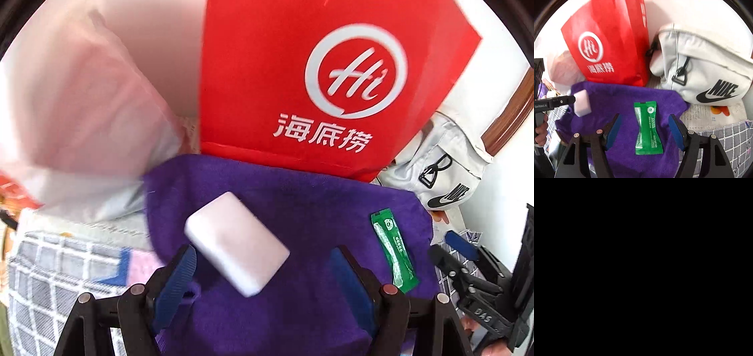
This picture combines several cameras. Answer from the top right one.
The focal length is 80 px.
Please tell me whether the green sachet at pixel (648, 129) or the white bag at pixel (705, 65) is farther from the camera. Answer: green sachet
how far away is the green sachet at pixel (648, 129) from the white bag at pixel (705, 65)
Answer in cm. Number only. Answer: 17.1
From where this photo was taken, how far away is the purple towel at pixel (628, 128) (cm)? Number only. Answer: 17.8
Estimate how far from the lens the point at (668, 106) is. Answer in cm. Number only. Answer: 17.4
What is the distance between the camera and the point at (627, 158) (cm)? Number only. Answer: 13.3
